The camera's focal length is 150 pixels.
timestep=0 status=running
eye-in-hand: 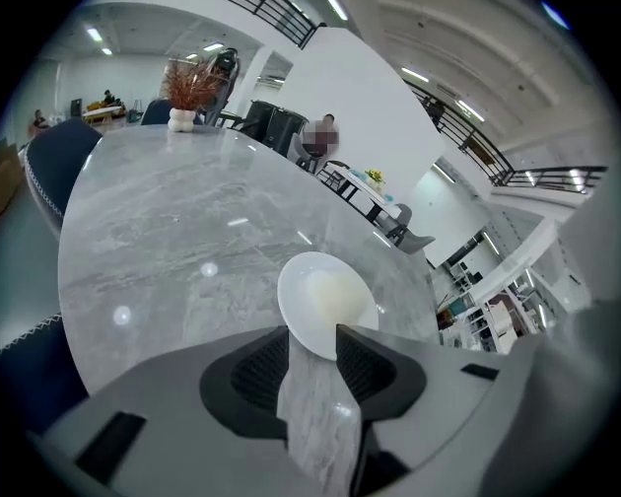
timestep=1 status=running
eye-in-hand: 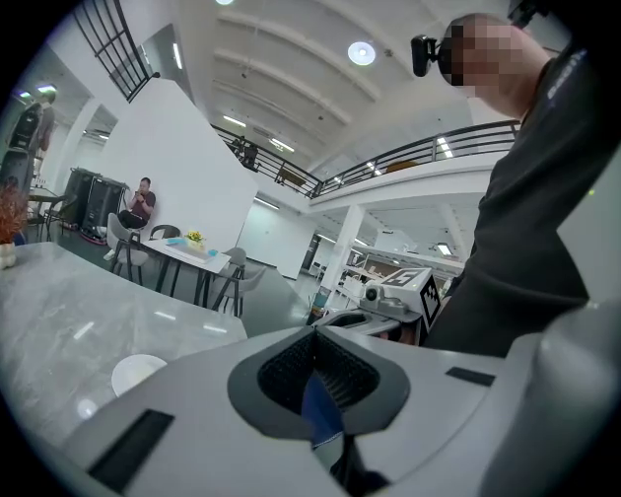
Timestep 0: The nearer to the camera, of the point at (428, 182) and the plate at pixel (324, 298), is the plate at pixel (324, 298).
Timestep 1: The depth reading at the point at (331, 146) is 5169 millimeters.
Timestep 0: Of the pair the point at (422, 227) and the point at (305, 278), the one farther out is the point at (422, 227).
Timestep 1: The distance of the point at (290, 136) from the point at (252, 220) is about 4212 millimeters.
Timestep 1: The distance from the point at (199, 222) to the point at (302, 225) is 3922 millimeters.
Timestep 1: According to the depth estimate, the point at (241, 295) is 1488 millimeters from the camera.
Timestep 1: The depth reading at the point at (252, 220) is 4977 millimeters.
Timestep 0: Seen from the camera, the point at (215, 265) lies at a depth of 144 millimeters.
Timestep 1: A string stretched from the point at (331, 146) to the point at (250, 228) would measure 4393 millimeters.
